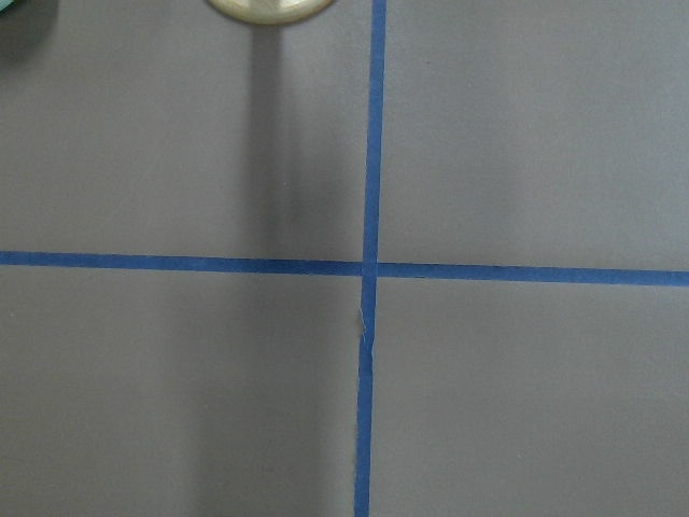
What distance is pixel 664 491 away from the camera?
32.6 centimetres

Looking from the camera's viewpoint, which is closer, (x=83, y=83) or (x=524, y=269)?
(x=524, y=269)

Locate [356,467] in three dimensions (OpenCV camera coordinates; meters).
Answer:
(0.007, 0.143, 0.337)

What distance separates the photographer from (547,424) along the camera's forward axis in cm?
33.3

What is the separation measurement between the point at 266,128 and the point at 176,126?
2.60 inches

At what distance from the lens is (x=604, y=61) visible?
0.349 meters

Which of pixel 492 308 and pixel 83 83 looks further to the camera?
pixel 83 83

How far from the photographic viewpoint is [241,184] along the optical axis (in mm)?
355

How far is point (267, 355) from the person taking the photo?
13.57 inches

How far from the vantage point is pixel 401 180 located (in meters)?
0.350

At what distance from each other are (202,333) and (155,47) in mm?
211

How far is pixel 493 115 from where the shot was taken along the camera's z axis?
0.350 m

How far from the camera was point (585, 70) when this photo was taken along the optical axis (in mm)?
349

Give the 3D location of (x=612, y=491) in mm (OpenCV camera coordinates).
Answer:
(176, 155, 328)

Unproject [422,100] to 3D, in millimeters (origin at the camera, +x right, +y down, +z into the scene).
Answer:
(54, -111, 353)

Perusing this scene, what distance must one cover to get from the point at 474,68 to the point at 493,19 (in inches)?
1.51

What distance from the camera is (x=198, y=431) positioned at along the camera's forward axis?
0.343 metres

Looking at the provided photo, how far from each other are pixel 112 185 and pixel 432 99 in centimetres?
23.7

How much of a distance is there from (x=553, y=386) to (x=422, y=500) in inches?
4.60

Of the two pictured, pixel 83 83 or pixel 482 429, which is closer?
pixel 482 429

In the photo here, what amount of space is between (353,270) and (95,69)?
0.792ft
